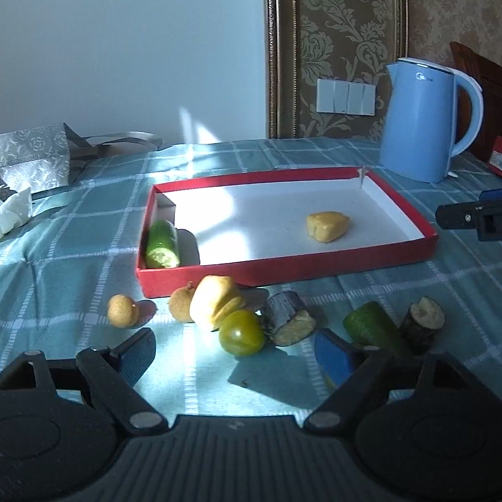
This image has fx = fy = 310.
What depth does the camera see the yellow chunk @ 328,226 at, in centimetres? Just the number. 31.7
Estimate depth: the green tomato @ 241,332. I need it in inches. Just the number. 8.2
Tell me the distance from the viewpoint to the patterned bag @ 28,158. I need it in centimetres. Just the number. 44.8
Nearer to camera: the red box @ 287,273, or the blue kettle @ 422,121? red box
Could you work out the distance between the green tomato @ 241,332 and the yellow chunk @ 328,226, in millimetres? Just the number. 167
